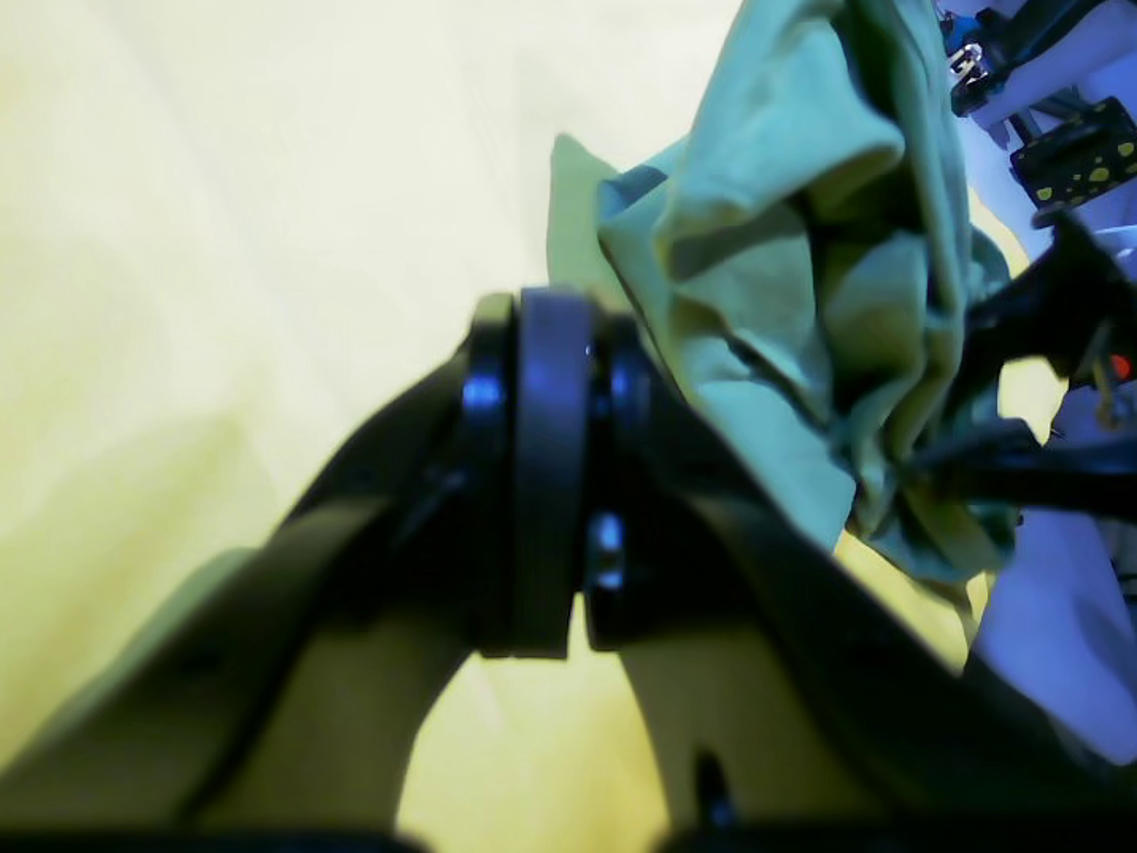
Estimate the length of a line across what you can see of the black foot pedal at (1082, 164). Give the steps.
Actual span ≈ 8.2 cm
Edge pixels: (1061, 125), (1100, 196)
Span in the image = √((1100 - 1061)² + (196 - 125)²) = 81 px
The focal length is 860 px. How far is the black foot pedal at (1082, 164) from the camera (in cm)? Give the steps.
Depth = focal length × actual span / span in the image = 860 × 8.2 / 81 = 87.1 cm
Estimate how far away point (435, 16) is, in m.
0.286
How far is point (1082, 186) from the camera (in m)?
0.869
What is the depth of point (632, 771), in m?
0.210
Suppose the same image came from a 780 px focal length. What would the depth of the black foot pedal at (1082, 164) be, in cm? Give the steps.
Depth = focal length × actual span / span in the image = 780 × 8.2 / 81 = 79.0 cm
